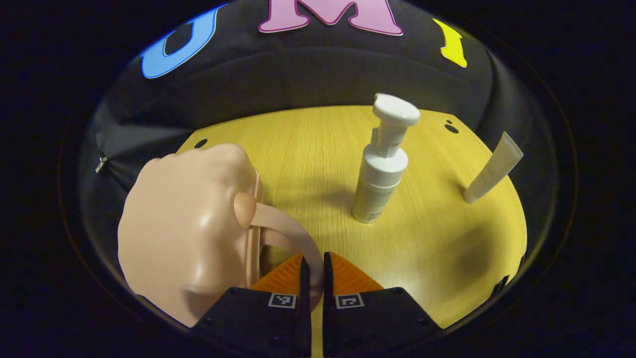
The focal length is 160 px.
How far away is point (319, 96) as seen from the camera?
0.423 metres

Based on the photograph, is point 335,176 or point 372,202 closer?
point 372,202

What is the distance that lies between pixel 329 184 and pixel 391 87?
1.353 ft

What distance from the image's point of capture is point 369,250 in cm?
19.9

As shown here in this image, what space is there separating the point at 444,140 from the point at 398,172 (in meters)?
0.378

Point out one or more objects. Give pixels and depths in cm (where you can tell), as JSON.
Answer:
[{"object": "pump bottle", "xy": [382, 164], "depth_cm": 13.3}, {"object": "tube", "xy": [492, 169]}, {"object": "little pink suitcase", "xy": [186, 226]}, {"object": "wooden table", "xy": [447, 248], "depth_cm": 17.8}]

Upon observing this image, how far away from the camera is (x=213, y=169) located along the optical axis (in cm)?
13.5

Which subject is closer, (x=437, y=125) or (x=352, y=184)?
(x=352, y=184)

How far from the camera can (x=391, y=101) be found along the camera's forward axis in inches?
3.86

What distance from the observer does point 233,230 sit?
12.1cm

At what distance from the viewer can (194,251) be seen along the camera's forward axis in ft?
0.280

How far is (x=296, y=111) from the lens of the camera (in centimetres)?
46.0

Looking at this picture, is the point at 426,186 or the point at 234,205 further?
the point at 426,186

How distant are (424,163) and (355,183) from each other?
0.567 ft

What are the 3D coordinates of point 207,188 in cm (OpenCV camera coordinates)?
(-10.5, 0.7, 12.1)

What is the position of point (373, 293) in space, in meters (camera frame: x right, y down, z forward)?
(0.029, 0.070, 0.065)

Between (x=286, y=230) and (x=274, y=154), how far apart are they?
0.806ft

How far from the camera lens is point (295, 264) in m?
0.115
